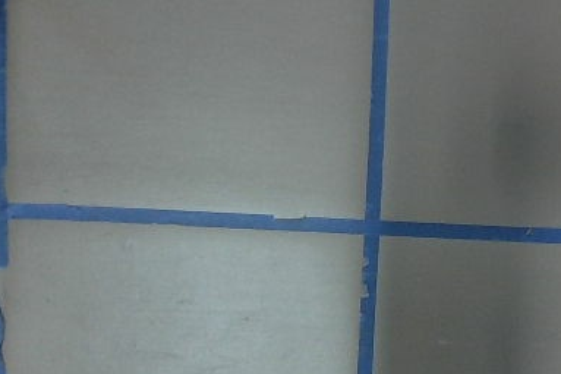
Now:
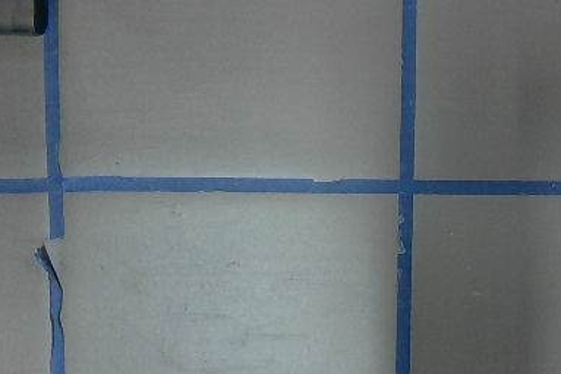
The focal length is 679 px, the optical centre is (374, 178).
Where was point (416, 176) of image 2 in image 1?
[383, 217]
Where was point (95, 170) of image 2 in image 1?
[43, 198]
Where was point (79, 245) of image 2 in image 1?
[24, 276]
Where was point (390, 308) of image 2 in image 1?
[350, 354]
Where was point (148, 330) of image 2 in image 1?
[94, 368]
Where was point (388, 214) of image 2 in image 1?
[352, 256]
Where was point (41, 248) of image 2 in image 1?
out of view
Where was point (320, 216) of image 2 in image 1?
[279, 254]
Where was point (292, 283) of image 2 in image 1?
[247, 324]
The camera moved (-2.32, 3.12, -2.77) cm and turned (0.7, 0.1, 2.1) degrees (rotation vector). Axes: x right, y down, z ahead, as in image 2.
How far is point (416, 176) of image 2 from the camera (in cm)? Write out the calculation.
In image 1: (383, 217)
Lens distortion: small
Without the rotation = (383, 217) rotated by (-0.7, -0.1, -2.1) degrees = (383, 225)
Disparity in y = 225 - 176 = 49 px
Pixels from centre = 225 - 178 = 47 px
Depth = (focal length × move down - pixels from centre × move ahead) / disparity = (679 × 3.12 - 47 × (-2.77)) / 49 = (2118.48 - (-130.19)) / 49 = 2248.67 / 49 = 45.9 cm
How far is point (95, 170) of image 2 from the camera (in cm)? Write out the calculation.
In image 1: (43, 198)
Lens distortion: small
Without the rotation = (43, 198) rotated by (-0.7, -0.1, -2.1) degrees = (42, 218)
Disparity in x = 42 - 95 = -53 px
Pixels from centre = 42 - 374 = -332 px
Depth = (focal length × move right - pixels from centre × move ahead) / disparity = (679 × (-2.32) - (-332) × (-2.77)) / (-53) = (-1575.28 - 919.64) / (-53) = -2494.92 / (-53) = 47.1 cm
